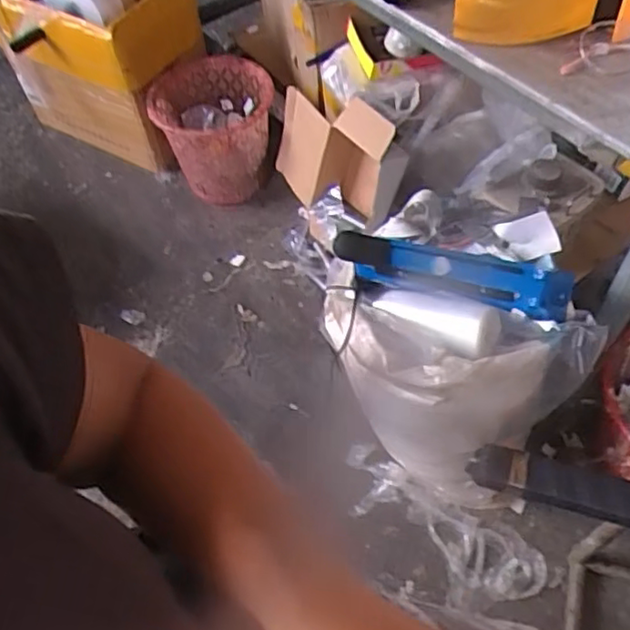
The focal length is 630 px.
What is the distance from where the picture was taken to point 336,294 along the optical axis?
3.048 ft

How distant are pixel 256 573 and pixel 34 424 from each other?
0.109 meters

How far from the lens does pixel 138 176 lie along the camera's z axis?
159.4cm

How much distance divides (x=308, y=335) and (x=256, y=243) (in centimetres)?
27.1

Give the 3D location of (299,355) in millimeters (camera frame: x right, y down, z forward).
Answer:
(-33, 84, 1299)

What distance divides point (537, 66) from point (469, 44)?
0.062 meters

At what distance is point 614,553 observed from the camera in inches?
41.92

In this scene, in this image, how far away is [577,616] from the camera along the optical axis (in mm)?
977

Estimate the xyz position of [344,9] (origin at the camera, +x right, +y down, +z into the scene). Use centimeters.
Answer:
(5.5, -56.9, 117.4)

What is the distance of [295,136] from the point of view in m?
1.346

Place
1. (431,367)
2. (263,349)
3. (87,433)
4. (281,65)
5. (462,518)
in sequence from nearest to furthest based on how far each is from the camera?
(87,433)
(431,367)
(462,518)
(263,349)
(281,65)

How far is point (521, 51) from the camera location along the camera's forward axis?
0.551 m

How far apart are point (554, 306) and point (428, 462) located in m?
0.360

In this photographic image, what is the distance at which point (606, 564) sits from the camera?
3.364 ft

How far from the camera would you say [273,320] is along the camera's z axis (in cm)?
136.3

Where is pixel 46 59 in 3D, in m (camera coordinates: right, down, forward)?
(-0.619, -0.590, 1.455)

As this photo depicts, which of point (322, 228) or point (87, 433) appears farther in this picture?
point (322, 228)

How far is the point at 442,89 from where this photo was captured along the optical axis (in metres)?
1.236

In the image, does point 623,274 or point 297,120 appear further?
point 297,120

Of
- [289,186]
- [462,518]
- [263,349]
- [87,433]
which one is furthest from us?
[289,186]

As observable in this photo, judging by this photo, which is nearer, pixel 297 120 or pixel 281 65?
pixel 297 120

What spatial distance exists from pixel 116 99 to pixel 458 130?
2.507 feet

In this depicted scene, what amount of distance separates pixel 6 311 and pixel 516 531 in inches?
40.40
